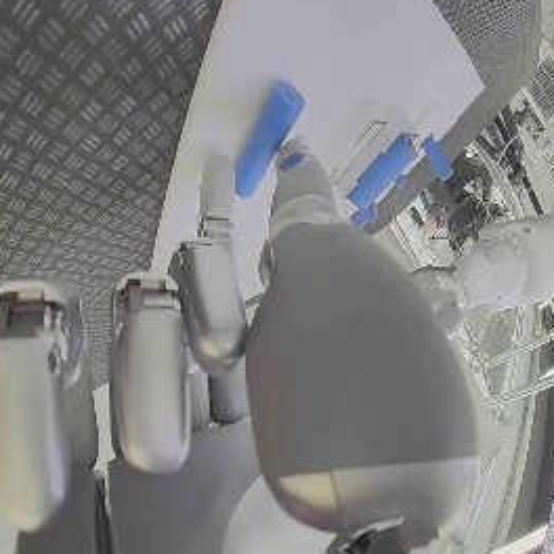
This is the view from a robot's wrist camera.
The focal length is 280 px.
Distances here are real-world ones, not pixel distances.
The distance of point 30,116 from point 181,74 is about 0.053m.
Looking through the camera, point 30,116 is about 0.060m away.
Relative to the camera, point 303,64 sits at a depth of 0.109m.
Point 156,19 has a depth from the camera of 0.065m.
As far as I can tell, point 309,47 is 0.103m from the camera.
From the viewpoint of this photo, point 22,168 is 0.070m away.
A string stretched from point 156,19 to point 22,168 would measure 0.062m.
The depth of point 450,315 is 0.383m.
